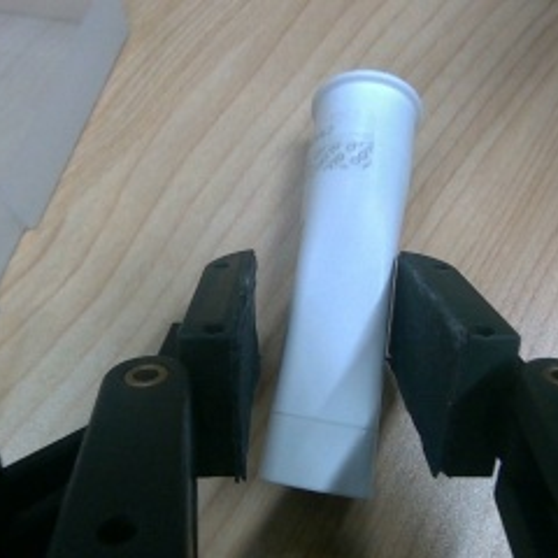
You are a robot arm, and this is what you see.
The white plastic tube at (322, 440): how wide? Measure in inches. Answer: 0.6 in.
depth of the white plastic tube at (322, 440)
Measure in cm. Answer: 8.2 cm.
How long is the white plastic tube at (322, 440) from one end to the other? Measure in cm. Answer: 7.7 cm.
